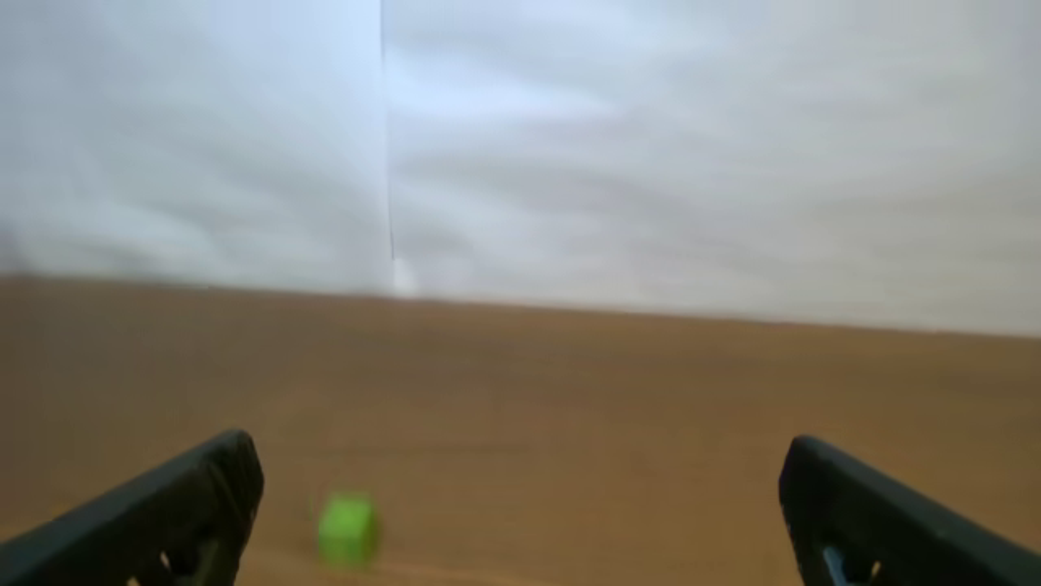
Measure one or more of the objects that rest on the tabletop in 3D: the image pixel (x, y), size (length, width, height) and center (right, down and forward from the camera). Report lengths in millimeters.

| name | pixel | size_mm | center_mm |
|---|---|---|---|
| green cube | [347, 524] | [32, 26, 25] | [-106, 145, 323] |

